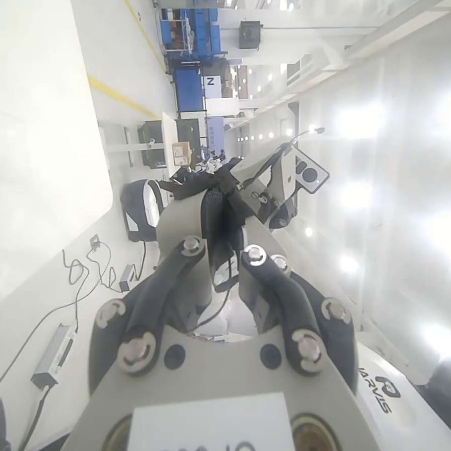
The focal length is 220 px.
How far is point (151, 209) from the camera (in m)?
2.479
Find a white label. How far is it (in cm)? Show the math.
Pixel: (248, 429)
Edge pixels: (131, 428), (290, 428)
Span in pixels = 290 - 131 = 159 px
Real span ≈ 3.4 cm
Distance from the camera = focal length × real span / span in pixels = 220 × 3.4 / 159 = 4.7 cm
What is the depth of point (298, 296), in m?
0.074
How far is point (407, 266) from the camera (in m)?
3.805
